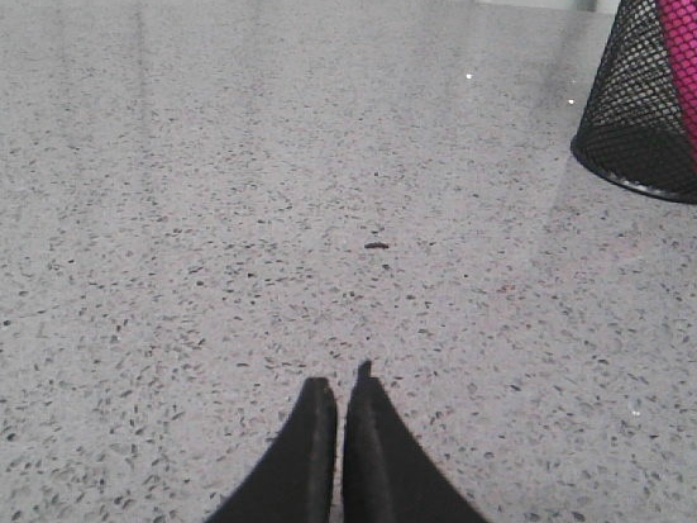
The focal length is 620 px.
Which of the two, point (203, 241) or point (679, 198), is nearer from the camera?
point (203, 241)

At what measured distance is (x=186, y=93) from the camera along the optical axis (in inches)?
13.33

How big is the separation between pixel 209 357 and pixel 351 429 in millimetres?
93

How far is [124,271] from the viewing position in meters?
0.21

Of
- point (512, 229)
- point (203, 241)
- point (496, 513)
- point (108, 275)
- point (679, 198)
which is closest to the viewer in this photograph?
point (496, 513)

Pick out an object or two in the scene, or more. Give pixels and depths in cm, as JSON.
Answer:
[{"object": "bin", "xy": [666, 104], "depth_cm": 27.6}, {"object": "pen", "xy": [696, 75], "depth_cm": 26.3}]

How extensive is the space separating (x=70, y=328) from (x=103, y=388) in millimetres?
27

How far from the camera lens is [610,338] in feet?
0.68

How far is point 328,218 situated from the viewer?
250 mm

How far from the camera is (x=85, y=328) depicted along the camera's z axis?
188mm

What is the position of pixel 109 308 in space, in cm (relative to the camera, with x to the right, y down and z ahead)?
(-7.5, 1.5, 19.6)

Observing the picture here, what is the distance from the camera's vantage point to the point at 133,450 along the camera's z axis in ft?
0.51

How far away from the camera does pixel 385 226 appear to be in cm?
25.0

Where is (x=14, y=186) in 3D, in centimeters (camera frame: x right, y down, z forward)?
(-13.2, -3.0, 24.8)

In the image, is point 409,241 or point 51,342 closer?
point 51,342

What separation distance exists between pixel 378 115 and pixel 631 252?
15.0cm

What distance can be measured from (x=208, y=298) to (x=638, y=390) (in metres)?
0.14

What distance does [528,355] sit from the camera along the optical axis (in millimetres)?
197
